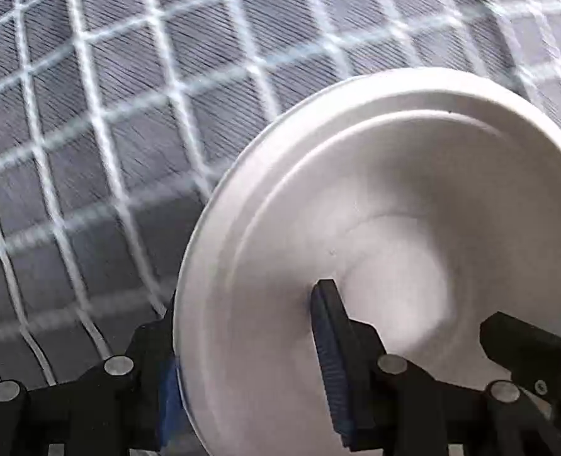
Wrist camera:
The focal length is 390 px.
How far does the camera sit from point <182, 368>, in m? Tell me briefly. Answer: 0.094m.
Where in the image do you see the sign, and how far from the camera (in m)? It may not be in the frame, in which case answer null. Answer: null
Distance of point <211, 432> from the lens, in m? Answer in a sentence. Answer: It's 0.095m away.
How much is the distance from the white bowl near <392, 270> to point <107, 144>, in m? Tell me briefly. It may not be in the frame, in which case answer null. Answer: Roughly 0.135m.
